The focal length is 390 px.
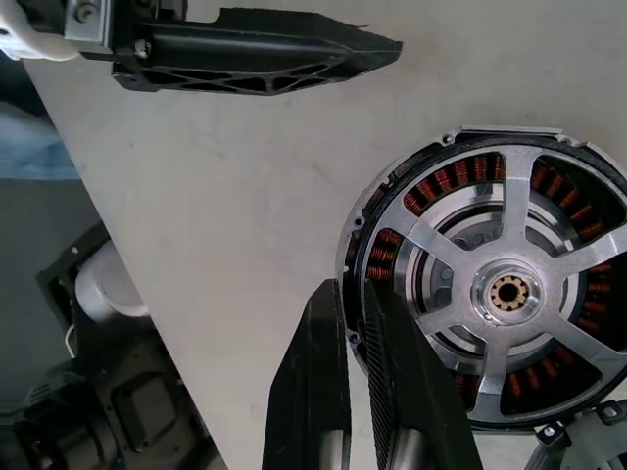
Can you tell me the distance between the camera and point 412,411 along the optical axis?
0.061 meters

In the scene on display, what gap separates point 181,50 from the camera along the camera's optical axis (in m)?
0.108

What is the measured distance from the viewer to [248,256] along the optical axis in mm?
198

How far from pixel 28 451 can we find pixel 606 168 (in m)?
0.334

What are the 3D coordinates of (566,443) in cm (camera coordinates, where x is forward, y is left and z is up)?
(9.1, -6.1, -5.0)

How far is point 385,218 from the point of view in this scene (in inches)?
3.71

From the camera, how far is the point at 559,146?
8.8 centimetres

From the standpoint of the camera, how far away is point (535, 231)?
0.095m

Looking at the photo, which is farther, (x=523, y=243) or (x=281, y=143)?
(x=281, y=143)

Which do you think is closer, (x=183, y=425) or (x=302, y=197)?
(x=302, y=197)

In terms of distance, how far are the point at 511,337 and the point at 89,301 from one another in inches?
14.06

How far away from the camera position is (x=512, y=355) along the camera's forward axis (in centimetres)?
9.7

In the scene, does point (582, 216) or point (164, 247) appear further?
point (164, 247)

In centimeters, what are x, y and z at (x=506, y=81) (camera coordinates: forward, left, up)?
(15.2, -7.8, 6.0)

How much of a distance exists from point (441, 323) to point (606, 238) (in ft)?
0.139

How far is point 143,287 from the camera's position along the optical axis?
8.80 inches
